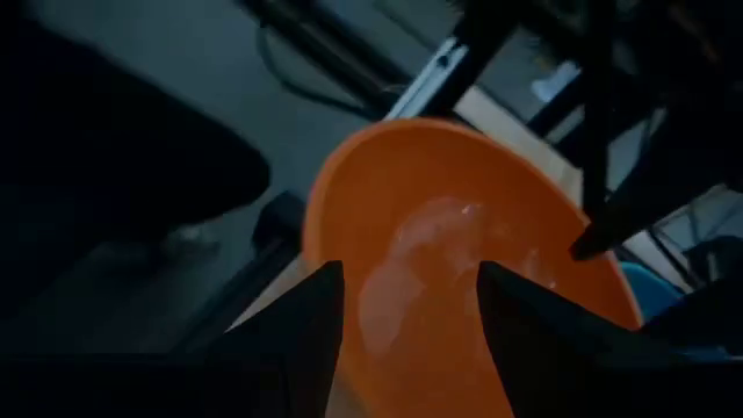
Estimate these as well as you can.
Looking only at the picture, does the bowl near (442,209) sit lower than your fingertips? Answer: no
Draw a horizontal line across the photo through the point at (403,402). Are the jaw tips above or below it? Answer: above
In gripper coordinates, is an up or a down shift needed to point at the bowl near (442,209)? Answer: down
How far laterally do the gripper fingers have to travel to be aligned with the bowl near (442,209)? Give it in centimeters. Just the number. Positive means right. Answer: 4.1
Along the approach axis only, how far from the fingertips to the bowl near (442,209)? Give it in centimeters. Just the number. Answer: 17.2
